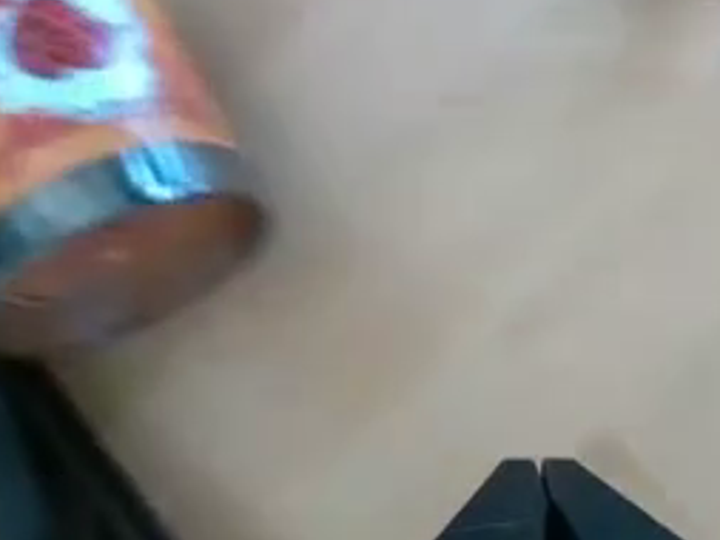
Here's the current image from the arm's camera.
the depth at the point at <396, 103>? 9.9 inches.
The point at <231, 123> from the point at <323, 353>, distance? 2.8 inches.
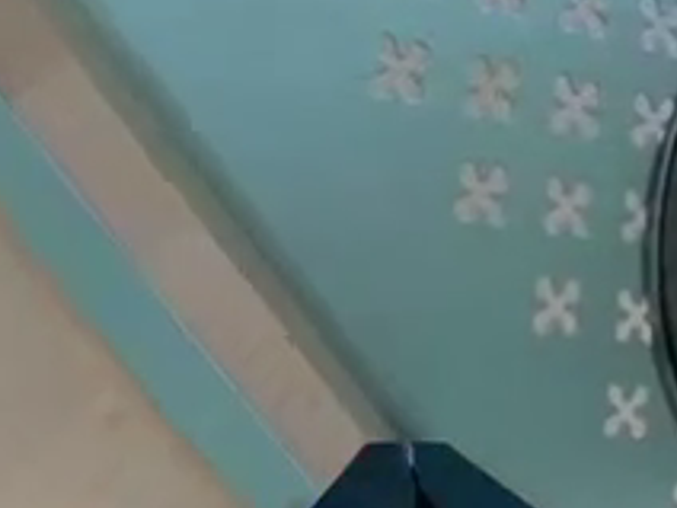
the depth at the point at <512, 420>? 4.8 inches.
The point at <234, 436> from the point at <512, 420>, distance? 5.2 inches.
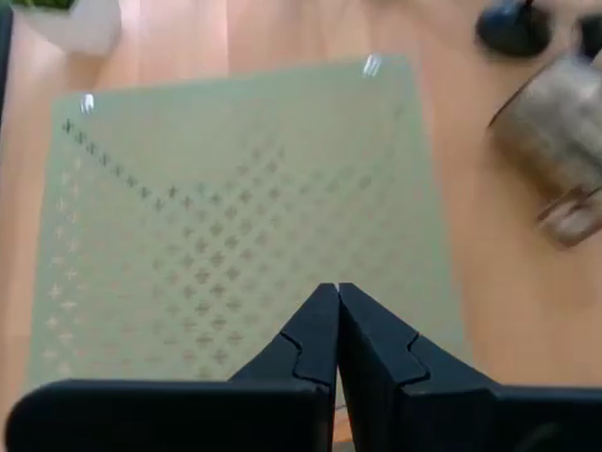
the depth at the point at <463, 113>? 14.6 inches.
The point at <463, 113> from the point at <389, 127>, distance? 7.3 inches.
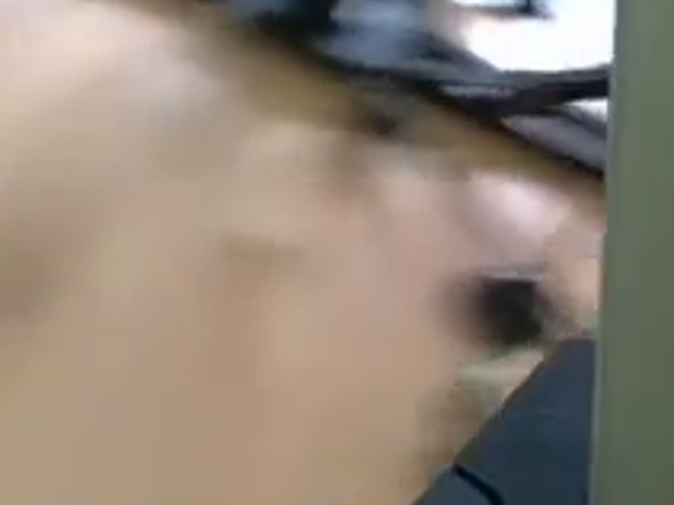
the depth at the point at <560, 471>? 2.9 inches.
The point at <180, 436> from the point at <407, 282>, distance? 7.0 inches.
